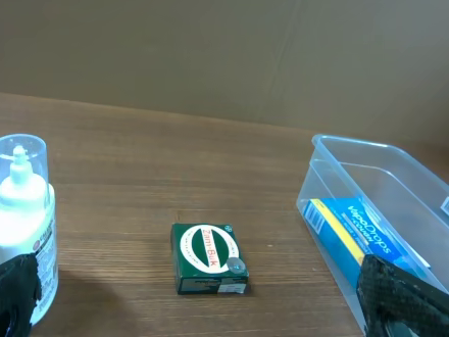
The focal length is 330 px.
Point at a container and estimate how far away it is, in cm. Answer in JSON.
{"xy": [361, 170], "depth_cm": 42.6}
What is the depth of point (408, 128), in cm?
73.5
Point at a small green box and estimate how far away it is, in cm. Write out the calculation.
Pixel: (207, 261)
Edges: (173, 258), (241, 258)
Size in the image = 241 - 173 = 68 px
Actual size ≈ 6.1 cm
Depth = focal length * actual size / size in the image = 330 * 6.1 / 68 = 29.6 cm
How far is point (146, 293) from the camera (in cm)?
28.1
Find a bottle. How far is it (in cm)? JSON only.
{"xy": [23, 226], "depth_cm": 19.5}
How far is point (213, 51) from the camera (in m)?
0.58
